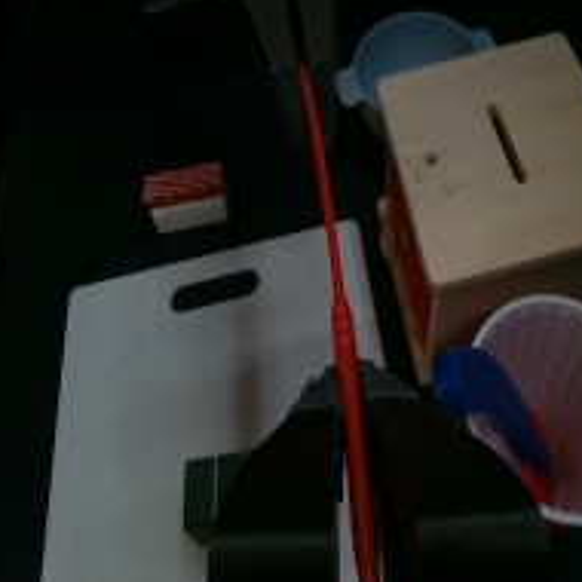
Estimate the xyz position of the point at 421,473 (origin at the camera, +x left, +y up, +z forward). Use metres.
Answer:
(-0.023, -0.024, 0.081)

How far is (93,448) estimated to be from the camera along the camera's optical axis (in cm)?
35.9

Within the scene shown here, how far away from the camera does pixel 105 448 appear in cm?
35.8

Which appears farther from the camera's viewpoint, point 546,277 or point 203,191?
point 203,191

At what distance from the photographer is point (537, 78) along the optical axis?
11.73 inches

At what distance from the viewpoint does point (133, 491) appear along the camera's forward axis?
34.0 centimetres

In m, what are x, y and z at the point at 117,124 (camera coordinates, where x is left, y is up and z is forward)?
(0.174, 0.126, 0.506)

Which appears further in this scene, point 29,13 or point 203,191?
point 29,13

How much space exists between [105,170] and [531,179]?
0.382m

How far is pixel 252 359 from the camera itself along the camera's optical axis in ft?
1.218

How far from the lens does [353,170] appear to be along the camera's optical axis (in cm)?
43.6

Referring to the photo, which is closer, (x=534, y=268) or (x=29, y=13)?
(x=534, y=268)

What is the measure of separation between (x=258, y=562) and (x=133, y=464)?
0.307 m

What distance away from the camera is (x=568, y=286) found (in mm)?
268

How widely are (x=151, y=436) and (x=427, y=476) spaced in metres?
0.309

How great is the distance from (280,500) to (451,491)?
0.028m

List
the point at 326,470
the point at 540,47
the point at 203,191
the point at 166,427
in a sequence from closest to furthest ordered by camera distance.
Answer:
the point at 326,470
the point at 540,47
the point at 166,427
the point at 203,191

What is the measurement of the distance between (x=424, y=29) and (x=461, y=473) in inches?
17.37

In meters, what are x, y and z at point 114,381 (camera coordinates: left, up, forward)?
(0.136, -0.053, 0.380)

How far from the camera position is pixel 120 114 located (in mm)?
511

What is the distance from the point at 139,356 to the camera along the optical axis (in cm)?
38.6

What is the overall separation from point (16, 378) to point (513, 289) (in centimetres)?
37.2

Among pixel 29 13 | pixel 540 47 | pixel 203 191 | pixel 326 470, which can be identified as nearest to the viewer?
pixel 326 470
